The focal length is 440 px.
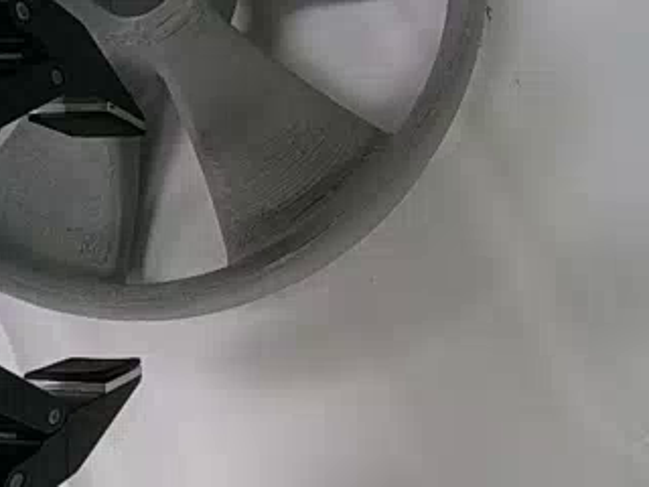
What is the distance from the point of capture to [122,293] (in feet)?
0.600

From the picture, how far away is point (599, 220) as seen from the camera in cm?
19.5

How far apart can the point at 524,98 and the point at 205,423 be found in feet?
0.720

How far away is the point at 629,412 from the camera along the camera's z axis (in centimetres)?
18.6

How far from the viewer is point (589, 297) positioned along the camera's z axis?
192 mm

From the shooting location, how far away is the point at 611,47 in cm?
20.1

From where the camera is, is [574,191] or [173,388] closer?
[574,191]

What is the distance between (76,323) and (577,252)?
0.819 ft

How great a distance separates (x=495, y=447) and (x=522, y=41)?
19.0cm

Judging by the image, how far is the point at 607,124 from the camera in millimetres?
198

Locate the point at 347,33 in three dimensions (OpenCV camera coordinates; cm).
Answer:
(1.2, -10.3, 21.6)

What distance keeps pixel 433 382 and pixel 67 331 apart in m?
0.188

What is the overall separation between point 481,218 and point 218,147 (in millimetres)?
126

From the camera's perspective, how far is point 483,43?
8.26 inches

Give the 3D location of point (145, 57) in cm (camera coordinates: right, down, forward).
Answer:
(-8.0, -8.3, 19.7)

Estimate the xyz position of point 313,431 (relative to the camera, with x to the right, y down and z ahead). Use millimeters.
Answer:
(-5, 89, 207)

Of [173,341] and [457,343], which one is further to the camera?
[173,341]

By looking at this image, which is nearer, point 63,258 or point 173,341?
point 63,258

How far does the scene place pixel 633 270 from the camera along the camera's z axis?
191 mm

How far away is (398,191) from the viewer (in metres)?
0.178

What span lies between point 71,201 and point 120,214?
21mm
